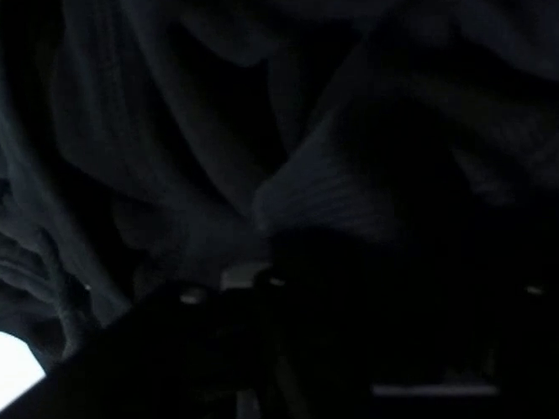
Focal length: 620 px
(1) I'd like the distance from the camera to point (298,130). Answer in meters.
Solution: 0.143 meters
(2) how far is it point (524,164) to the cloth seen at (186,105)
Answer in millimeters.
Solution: 72 millimeters
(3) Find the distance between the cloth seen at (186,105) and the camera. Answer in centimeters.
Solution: 13.9 centimeters
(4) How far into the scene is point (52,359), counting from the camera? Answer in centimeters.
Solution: 26.8 centimeters
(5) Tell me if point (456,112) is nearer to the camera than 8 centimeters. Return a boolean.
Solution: false
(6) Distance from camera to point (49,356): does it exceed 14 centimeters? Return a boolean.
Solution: true
